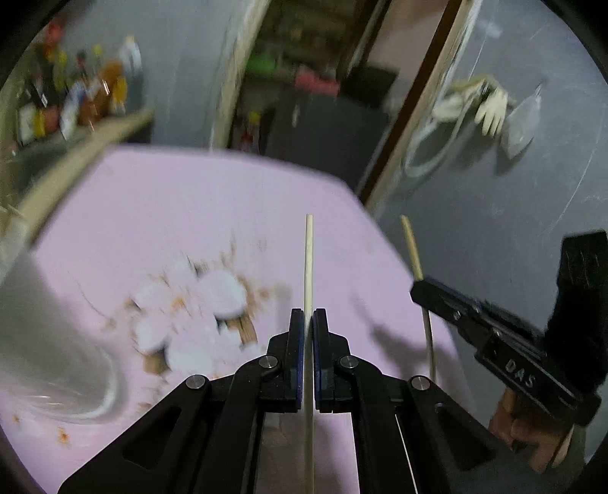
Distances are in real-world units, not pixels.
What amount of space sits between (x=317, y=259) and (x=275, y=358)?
0.606 feet

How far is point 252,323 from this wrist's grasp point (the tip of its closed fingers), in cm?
7.1

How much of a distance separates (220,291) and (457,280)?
0.838 metres

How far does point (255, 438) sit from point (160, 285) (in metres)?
0.166

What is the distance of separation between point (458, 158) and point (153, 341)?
1.013m

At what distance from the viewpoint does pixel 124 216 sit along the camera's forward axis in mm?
206

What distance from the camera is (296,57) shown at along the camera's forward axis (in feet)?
4.422

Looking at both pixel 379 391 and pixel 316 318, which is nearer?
pixel 379 391

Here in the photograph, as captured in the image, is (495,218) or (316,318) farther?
(495,218)

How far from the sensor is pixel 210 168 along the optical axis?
1.055ft

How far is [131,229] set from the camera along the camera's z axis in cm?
19.9

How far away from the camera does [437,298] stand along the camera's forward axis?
5.35 inches

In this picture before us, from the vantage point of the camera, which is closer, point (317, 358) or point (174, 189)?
point (317, 358)

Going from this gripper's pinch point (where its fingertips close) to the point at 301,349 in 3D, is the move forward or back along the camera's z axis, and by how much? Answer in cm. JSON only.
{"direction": "back", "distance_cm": 3.9}

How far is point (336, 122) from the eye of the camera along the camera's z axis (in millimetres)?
1036

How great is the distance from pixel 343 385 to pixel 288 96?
1465 mm

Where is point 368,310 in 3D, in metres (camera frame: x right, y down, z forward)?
(0.064, 0.056, 0.229)

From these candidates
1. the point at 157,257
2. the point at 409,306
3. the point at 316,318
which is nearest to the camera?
the point at 316,318

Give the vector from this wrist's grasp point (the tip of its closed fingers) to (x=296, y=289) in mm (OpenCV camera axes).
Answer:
(-8, -3, 94)

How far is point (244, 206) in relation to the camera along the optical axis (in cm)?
28.4

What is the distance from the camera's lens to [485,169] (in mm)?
601

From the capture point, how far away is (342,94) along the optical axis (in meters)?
1.305

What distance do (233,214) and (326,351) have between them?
0.223 meters

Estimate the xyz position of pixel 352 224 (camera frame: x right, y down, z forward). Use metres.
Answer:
(0.071, -0.049, 0.346)

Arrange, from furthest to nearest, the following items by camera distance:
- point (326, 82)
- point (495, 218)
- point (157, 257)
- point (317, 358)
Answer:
point (326, 82) → point (495, 218) → point (157, 257) → point (317, 358)

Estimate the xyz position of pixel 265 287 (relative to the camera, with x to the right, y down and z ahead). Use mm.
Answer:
(-37, 29, 213)

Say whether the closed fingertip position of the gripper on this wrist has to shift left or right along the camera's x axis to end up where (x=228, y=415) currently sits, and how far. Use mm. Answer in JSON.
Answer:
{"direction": "left", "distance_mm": 22}
